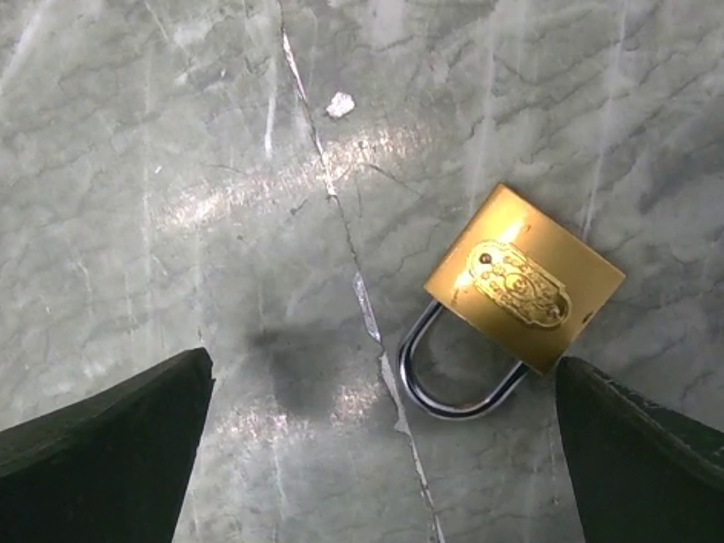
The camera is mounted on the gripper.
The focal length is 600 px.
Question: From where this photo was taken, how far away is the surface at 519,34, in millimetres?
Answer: 140 mm

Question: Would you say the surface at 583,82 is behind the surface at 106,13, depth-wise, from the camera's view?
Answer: no

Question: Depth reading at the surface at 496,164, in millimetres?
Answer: 145 mm

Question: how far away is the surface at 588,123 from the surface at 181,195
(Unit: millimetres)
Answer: 106 mm

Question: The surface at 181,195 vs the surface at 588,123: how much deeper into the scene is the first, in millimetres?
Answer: 26 mm

